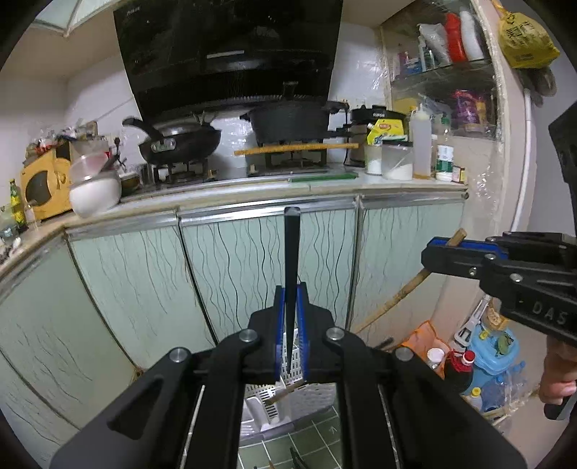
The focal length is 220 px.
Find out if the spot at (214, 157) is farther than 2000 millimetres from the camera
No
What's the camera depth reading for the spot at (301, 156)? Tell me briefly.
Roughly 724 millimetres from the viewpoint.
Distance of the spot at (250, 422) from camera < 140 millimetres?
No
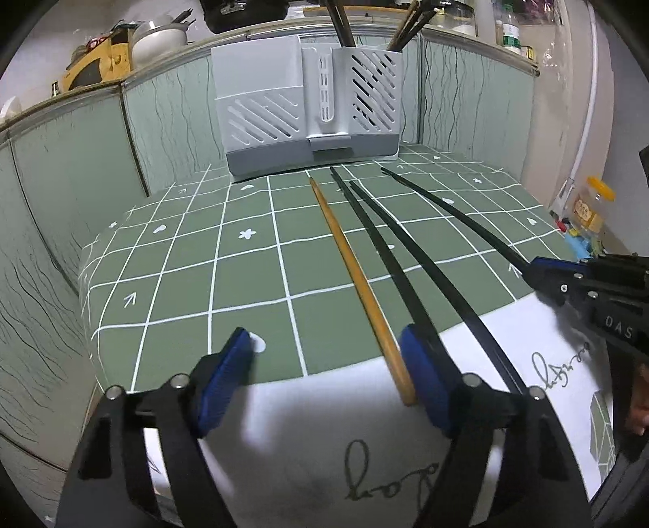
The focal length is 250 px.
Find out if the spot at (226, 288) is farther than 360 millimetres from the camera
No
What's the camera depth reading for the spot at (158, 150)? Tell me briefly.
Roughly 599 millimetres from the viewpoint.
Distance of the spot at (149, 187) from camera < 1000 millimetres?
Yes
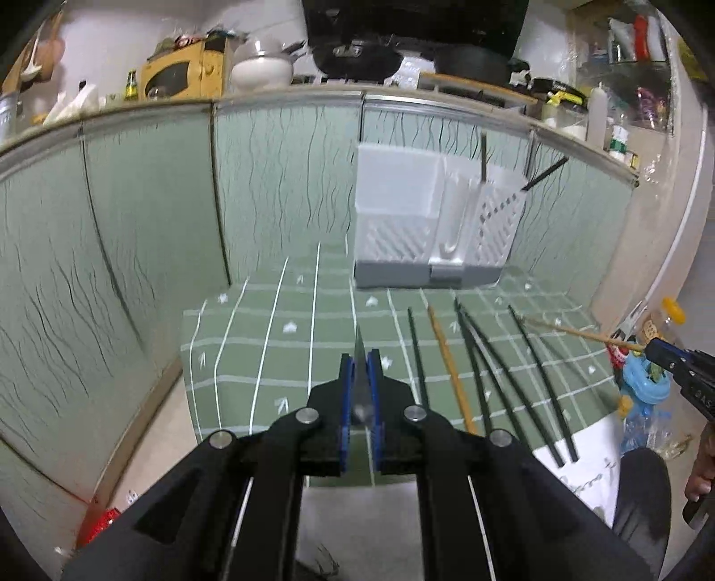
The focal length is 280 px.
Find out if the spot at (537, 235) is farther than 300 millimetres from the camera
Yes
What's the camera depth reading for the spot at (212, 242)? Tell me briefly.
Roughly 806 millimetres from the viewpoint.
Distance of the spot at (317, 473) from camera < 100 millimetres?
Yes
